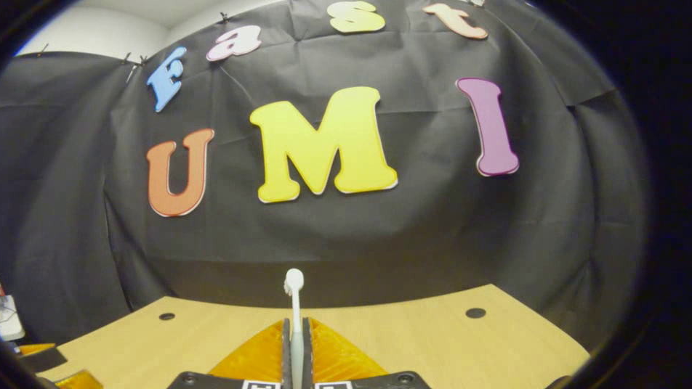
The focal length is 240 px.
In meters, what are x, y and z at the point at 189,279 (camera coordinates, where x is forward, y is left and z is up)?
(0.596, 0.512, -0.317)

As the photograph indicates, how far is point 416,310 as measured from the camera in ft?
1.734

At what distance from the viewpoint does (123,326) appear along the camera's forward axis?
0.322 metres

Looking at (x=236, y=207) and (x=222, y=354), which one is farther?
(x=236, y=207)

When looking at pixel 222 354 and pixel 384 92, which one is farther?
pixel 384 92

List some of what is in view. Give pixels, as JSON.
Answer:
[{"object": "toothbrush", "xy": [295, 303]}]

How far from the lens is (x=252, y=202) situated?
0.610 meters

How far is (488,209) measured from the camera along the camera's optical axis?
547mm

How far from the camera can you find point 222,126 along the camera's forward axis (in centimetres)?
65.2

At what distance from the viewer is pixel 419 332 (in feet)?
1.401

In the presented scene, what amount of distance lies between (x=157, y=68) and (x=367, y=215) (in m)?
1.277

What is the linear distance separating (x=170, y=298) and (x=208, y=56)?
1.129 m

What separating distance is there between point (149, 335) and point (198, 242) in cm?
37.7

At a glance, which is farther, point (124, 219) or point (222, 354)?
point (124, 219)

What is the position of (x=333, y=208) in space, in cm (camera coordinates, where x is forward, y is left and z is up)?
(59.1, 3.2, -4.1)

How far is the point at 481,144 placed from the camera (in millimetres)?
528

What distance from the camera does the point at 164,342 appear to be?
323 mm

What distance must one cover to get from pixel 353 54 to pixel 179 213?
830 millimetres
